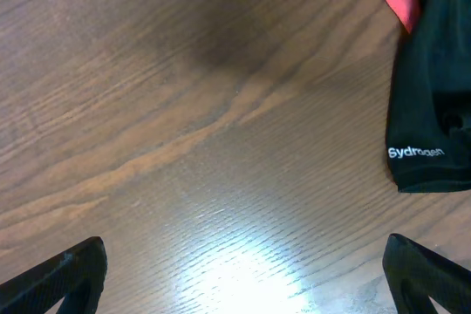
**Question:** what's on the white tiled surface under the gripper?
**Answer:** it's brown wood grain, not white tile

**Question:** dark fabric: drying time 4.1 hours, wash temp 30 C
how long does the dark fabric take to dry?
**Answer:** It takes 4.1 hours to dry.

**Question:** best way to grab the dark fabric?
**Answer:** pinch a fold or raised edge

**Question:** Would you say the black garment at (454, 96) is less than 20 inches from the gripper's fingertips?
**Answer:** yes

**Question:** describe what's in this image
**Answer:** A mostly empty wooden surface with dark fabric bearing light lettering at the right, a bit of reddish material at the top right, and black gripper tips in the bottom corners.

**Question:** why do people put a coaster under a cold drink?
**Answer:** It keeps condensation from leaving marks on the table.

